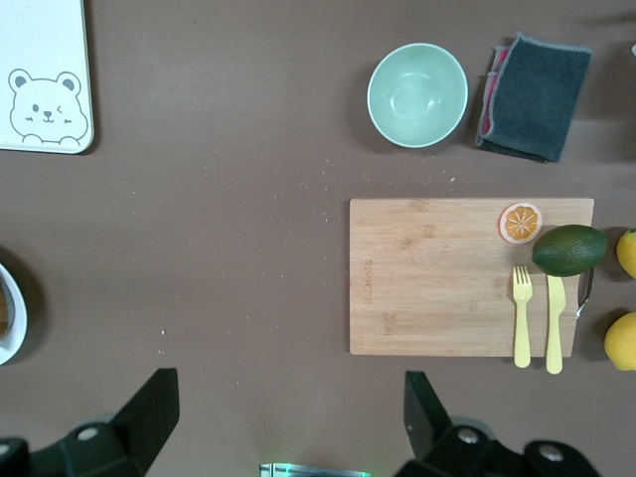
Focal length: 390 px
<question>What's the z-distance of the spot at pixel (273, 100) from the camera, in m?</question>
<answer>approx. 0.524 meters</answer>
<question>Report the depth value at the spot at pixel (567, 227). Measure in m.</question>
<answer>approx. 0.483 meters</answer>
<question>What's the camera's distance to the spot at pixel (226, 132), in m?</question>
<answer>approx. 0.539 meters</answer>
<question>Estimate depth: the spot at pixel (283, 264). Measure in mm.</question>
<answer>approx. 577 millimeters</answer>
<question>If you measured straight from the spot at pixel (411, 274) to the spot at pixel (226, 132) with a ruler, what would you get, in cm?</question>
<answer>approx. 33.1 centimeters</answer>
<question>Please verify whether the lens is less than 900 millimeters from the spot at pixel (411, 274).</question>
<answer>yep</answer>
